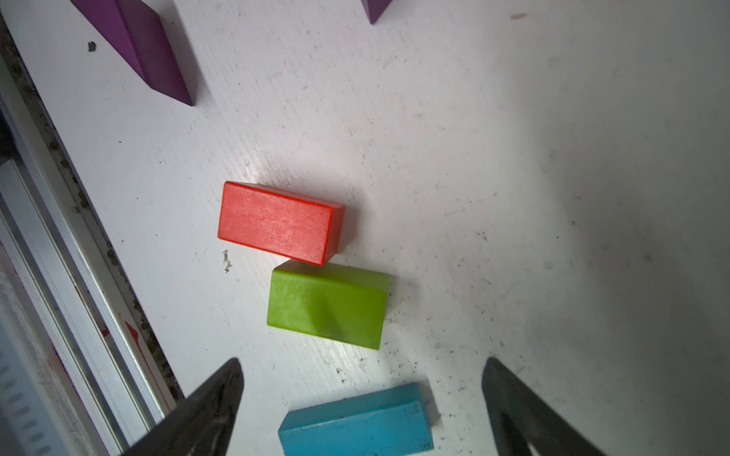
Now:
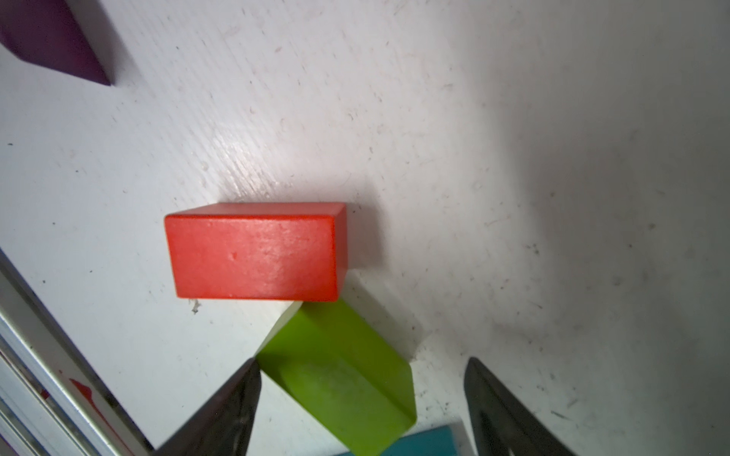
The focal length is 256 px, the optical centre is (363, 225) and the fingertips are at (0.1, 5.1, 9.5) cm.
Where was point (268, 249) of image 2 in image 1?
[286, 219]
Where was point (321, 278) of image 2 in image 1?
[317, 247]
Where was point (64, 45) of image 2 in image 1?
[169, 80]
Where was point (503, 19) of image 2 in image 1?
[457, 73]
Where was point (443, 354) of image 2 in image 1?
[413, 318]
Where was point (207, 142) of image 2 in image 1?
[251, 146]
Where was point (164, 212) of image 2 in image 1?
[216, 191]
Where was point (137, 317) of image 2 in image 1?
[183, 271]
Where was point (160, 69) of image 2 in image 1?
[226, 97]
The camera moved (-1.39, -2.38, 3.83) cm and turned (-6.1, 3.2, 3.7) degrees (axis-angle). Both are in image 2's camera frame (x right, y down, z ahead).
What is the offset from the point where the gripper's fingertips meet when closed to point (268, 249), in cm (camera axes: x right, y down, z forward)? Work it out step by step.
Match in image 1: (286, 219)
Lens distortion: small
With the camera's turn undone = (286, 219) rotated by (6.1, -3.2, -3.7) degrees = (268, 197)
Shift in y = 197 - 249 = -52 px
Pixels from centre = 197 - 225 = -28 px
Depth = (focal length * move down - pixels from centre * move ahead) / shift = (256 * (-2.38) - (-28) * 3.83) / (-52) = (-609.28 - (-107.24)) / (-52) = -502.04 / (-52) = 9.7 cm
Right of the camera = (x - centre x) * depth / focal length = (268 - 363) * 9.7 / 256 = -3.6 cm
Down from the camera = (y - centre y) * depth / focal length = (249 - 225) * 9.7 / 256 = 0.9 cm
From the fingertips = (right, down, depth) - fingertips = (-3.6, 0.9, 9.7) - (0.1, 5.1, 9.5) = (-3.7, -4.2, 0.2) cm
Would closing now pinch that exact spot? no
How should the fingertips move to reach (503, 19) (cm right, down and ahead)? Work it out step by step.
Match in image 1: (457, 73)
Lens distortion: small
With the camera's turn undone = (457, 73) rotated by (6.1, -3.2, -3.7) degrees = (436, 31)
Shift in x = 436 - 503 = -67 px
Pixels from centre = 436 - 363 = 73 px
Depth = (focal length * move right - pixels from centre * move ahead) / shift = (256 * (-1.39) - 73 * 3.83) / (-67) = (-355.84 - 279.59) / (-67) = -635.43 / (-67) = 9.5 cm
Right of the camera ≈ 5.2 cm
Down from the camera ≈ -7.1 cm
From the fingertips = (right, down, depth) - fingertips = (5.2, -7.1, 9.5) - (0.1, 5.1, 9.5) = (5.1, -12.2, 0.0) cm
Would closing now pinch that exact spot? no
